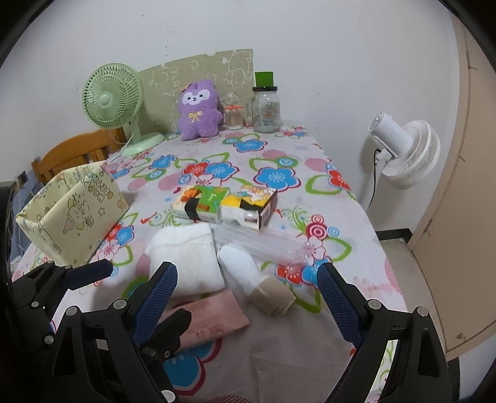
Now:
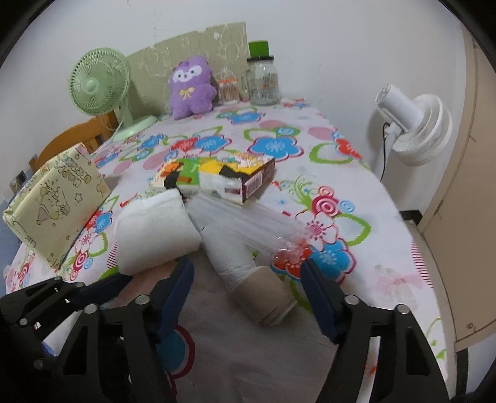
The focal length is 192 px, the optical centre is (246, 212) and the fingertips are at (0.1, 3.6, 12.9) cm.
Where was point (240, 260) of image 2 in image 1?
[253, 271]
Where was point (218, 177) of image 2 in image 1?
[238, 209]
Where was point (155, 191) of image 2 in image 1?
[176, 213]
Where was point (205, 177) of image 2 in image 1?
[227, 210]
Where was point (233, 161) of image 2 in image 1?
[246, 195]
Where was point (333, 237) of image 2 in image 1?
[321, 255]
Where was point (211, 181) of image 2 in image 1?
[232, 213]
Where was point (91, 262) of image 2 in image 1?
[116, 271]
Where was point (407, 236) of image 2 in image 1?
[381, 254]
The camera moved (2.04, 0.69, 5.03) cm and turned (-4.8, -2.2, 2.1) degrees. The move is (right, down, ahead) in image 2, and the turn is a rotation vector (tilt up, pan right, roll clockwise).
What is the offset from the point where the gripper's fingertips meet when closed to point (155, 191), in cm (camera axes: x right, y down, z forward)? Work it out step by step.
In image 1: (176, 213)
Lens distortion: too large to triangulate
Depth ≈ 20.7 cm
Right of the camera ≈ -10.7 cm
Down from the camera ≈ -2.5 cm
From the fingertips = (right, down, depth) - fingertips = (-10.7, -2.5, 20.7) - (0.1, 3.6, 12.9) = (-10.8, -6.1, 7.8) cm
Between the fingers? no
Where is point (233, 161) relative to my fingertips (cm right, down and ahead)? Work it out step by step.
In image 1: (246, 195)
Lens distortion: small
Without the rotation = (246, 195) rotated by (4.8, 2.2, -2.1) degrees = (252, 178)
Parallax in x = 252 - 233 = 19 px
Pixels from centre = 252 - 246 = 6 px
Depth = (focal length · move right - pixels from centre · move ahead) / parallax = (192 · 2.04 - 6 · 5.03) / 19 = (391.68 - 30.18) / 19 = 361.5 / 19 = 19.0 cm
Right of the camera = (x - centre x) · depth / focal length = (233 - 246) · 19.0 / 192 = -1.3 cm
Down from the camera = (y - centre y) · depth / focal length = (161 - 212) · 19.0 / 192 = -5.0 cm
From the fingertips = (right, down, depth) - fingertips = (-1.3, -5.0, 19.0) - (0.1, 3.6, 12.9) = (-1.4, -8.6, 6.1) cm
Between the fingers? no
